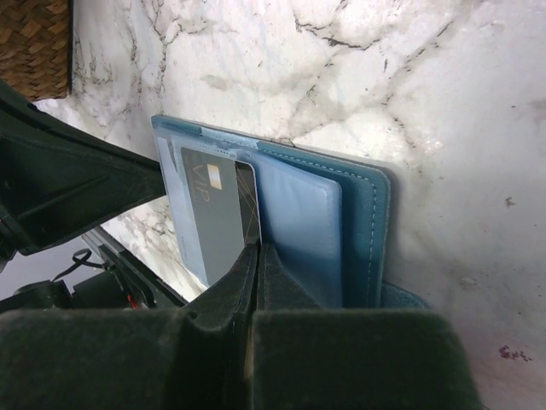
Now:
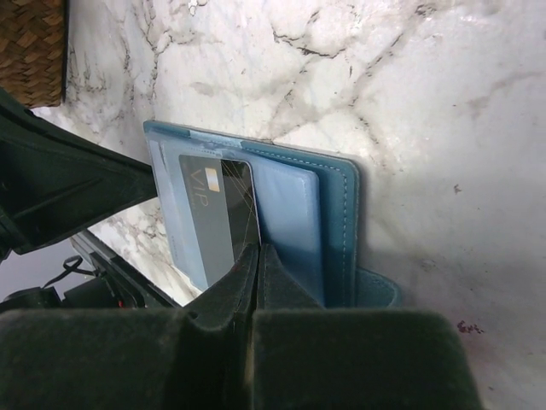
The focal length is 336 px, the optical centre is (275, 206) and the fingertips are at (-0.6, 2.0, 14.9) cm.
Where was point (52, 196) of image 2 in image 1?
[57, 195]
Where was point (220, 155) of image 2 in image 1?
[234, 156]
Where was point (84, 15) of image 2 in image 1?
[89, 3]
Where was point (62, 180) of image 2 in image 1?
[67, 179]
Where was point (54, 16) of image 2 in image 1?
[57, 4]
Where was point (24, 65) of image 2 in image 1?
[28, 56]
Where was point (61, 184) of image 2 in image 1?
[66, 182]
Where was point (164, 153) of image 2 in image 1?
[174, 151]
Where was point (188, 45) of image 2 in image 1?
[200, 35]
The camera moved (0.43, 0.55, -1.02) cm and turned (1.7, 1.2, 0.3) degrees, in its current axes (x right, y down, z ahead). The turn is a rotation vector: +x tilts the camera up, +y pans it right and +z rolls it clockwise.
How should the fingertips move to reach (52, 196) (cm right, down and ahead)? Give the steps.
Same point in image 1: (57, 195)
Lens distortion: small
With the camera's turn undone = (57, 195) rotated by (-1.7, -1.2, -0.3) degrees = (47, 206)
Disparity in y = 206 - 196 = 10 px
Pixels from centre = 206 - 206 = 0 px
Depth = (focal length * move down - pixels from centre * move ahead) / disparity = (336 * 0.55 - 0 * (-1.02)) / 10 = (184.8 - 0) / 10 = 184.8 / 10 = 18.5 cm
Right of the camera = (x - centre x) * depth / focal length = (52 - 275) * 18.5 / 336 = -12.3 cm
Down from the camera = (y - centre y) * depth / focal length = (196 - 206) * 18.5 / 336 = -0.6 cm
Offset = (right, down, depth) - fingertips = (-12.3, -0.6, 18.5) - (-0.6, 2.0, 14.9) = (-11.7, -2.6, 3.6) cm
Between the fingers? no
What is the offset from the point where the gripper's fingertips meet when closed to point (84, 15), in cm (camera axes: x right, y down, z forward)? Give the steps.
Same point in image 1: (89, 3)
Lens distortion: small
With the camera's turn undone = (89, 3) rotated by (-1.7, -1.2, -0.3) degrees = (82, 15)
Disparity in x = 82 - 84 = -2 px, too small to triangulate
Depth: about 22.3 cm
Right of the camera: about -12.8 cm
Down from the camera: about -12.9 cm
Offset = (right, down, depth) - fingertips = (-12.8, -12.9, 22.3) - (-0.6, 2.0, 14.9) = (-12.2, -14.9, 7.4) cm
Between the fingers? no
